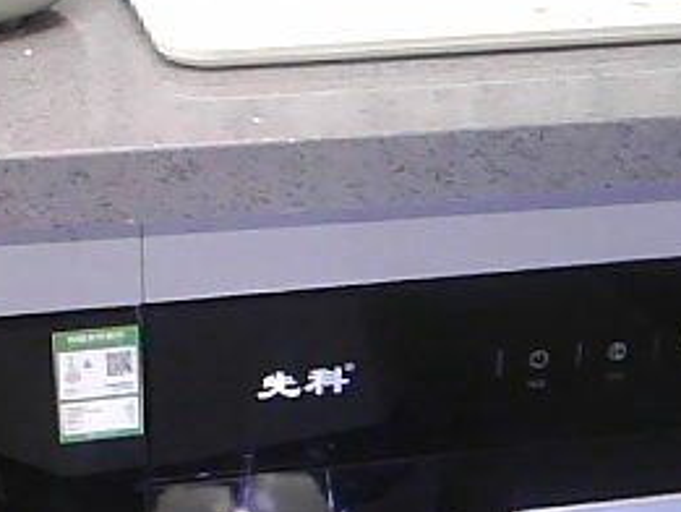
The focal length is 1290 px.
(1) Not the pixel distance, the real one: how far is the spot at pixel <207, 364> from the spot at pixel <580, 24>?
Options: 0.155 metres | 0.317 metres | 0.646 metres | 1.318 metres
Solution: 0.317 metres
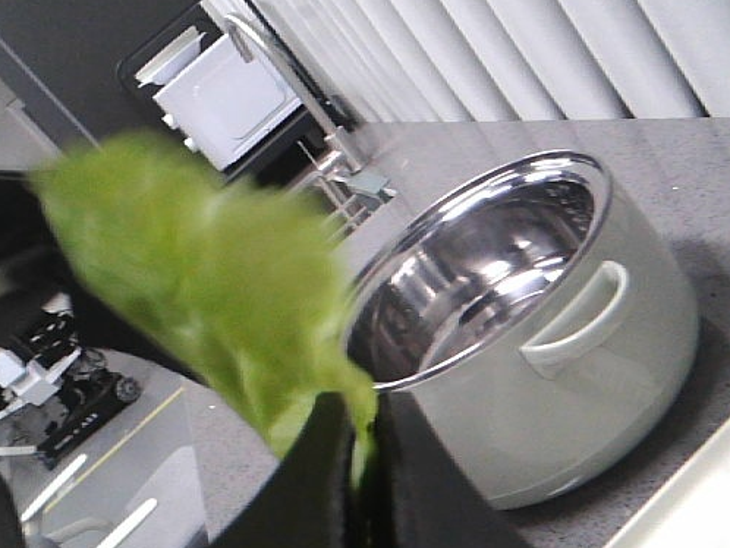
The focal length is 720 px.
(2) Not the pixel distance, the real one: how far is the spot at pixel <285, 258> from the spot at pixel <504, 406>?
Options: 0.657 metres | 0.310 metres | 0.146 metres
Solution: 0.310 metres
